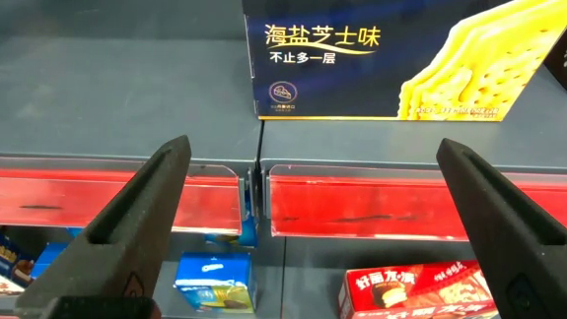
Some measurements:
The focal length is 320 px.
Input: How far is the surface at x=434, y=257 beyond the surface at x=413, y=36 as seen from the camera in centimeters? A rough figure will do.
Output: 39 centimetres
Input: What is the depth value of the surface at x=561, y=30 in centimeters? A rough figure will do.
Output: 16 centimetres
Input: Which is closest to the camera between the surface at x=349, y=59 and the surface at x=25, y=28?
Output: the surface at x=349, y=59
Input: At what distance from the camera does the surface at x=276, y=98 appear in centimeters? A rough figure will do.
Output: 20 centimetres
